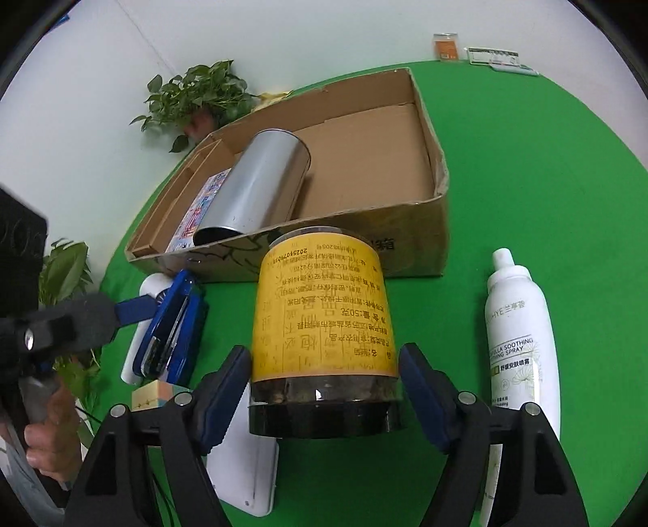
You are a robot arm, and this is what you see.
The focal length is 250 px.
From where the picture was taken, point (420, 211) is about 5.6 in away.
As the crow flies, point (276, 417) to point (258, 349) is 1.4 in.
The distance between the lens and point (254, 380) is 4.4 in.
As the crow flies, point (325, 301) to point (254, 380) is 2.0 in.
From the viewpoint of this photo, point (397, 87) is 12.6 in away.
